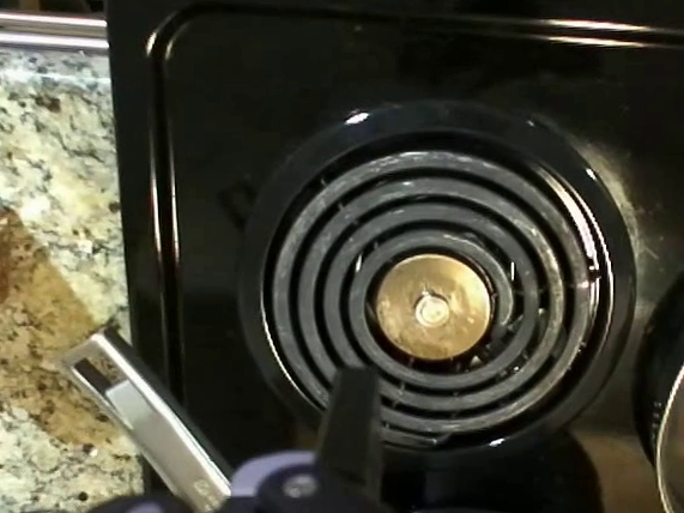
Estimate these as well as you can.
Q1. pixel <31, 308> vs pixel <404, 311>, which is further away
A1. That would be pixel <31, 308>.

Q2. Along the viewing direction, how far away is pixel <455, 64>?
A2. 381 mm.

Q3. What's the depth to pixel <332, 65>?
A3. It's roughly 387 mm from the lens.

Q4. Pixel <150, 355> is how far from the camera?
A4. The depth is 435 mm.

Q5. From the viewpoint of this shot, is pixel <71, 295> under 320 mm away? Return a boolean.
A5. False

Q6. Estimate, in the real 3D scene, the distance from pixel <71, 295> to pixel <404, 311>.
A6. About 198 mm apart.

Q7. For this image, is pixel <182, 132> less than 600 mm away from the camera? Return a boolean.
A7. True

